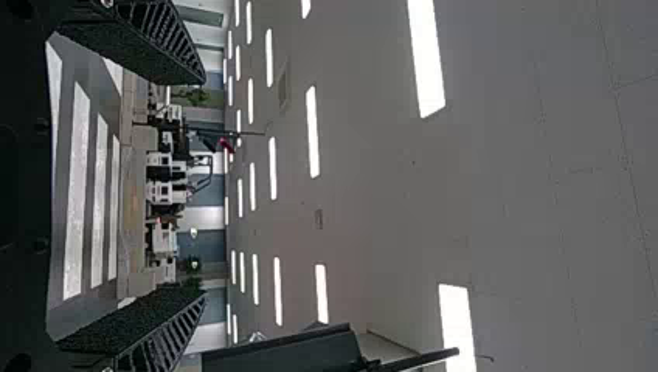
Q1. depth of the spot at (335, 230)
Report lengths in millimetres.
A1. ~3949 millimetres

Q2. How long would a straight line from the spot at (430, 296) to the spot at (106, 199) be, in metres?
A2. ~4.693 metres

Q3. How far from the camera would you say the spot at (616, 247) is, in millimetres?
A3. ~1316 millimetres

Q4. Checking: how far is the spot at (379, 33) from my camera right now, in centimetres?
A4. ~303.6 centimetres

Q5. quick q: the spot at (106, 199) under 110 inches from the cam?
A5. No

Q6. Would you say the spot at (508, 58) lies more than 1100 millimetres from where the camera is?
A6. Yes

